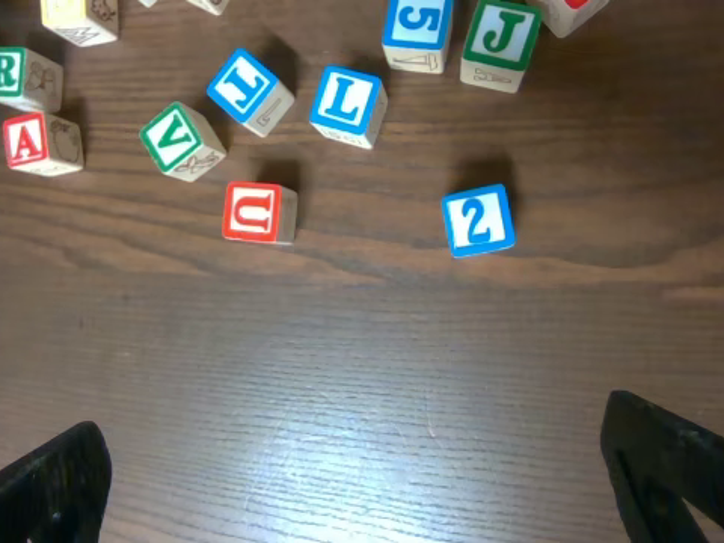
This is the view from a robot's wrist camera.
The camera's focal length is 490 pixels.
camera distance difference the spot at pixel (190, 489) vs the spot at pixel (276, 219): 4.5 centimeters
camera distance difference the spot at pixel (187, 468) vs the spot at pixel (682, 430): 21.7 centimeters
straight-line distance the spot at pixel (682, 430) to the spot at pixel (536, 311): 18.5 centimeters
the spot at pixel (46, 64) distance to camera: 29.0 centimeters
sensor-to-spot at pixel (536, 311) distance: 25.7 centimeters
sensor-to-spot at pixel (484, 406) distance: 26.2 centimeters
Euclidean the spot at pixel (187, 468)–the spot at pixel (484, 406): 18.1 centimeters
